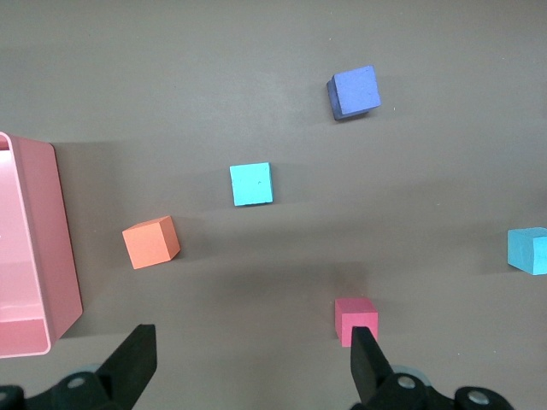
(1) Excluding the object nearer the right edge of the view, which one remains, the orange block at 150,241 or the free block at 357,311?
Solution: the orange block
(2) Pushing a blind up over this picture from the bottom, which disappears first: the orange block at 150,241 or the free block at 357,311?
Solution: the free block
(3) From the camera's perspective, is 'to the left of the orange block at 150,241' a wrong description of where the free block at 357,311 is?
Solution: yes
